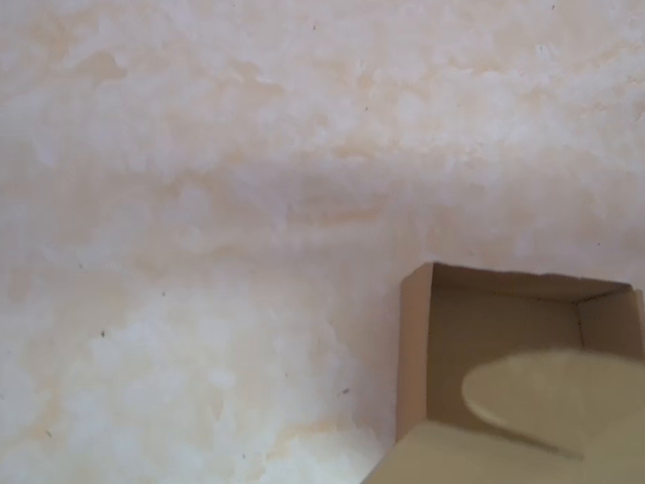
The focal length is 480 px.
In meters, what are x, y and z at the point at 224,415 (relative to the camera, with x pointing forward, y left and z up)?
(0.319, 0.067, -0.110)

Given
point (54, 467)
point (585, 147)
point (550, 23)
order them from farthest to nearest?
point (550, 23)
point (585, 147)
point (54, 467)

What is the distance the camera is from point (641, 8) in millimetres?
474

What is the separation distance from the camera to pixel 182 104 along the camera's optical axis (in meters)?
0.381

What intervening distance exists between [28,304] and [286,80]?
248 millimetres

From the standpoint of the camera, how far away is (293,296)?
34.9 centimetres

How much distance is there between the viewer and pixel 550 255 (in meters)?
0.387

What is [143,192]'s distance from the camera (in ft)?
1.169

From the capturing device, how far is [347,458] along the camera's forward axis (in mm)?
323

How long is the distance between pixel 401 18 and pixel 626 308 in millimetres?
282

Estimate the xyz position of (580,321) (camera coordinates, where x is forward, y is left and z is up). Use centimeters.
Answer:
(37.0, -19.6, -5.7)

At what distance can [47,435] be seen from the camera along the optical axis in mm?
301

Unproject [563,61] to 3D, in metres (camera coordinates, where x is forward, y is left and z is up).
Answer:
(0.443, -0.213, 0.148)

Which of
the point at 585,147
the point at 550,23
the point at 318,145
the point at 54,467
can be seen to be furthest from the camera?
the point at 550,23

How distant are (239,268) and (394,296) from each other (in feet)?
0.382

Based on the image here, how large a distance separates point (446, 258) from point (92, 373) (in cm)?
26.5

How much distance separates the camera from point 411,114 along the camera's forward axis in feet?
1.333

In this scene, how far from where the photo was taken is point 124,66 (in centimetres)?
38.3

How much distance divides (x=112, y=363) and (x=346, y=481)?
0.174 metres

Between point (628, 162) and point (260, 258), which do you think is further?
point (628, 162)

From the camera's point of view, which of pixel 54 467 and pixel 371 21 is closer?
pixel 54 467

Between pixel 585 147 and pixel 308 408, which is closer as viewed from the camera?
pixel 308 408

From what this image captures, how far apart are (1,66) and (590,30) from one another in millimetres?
501
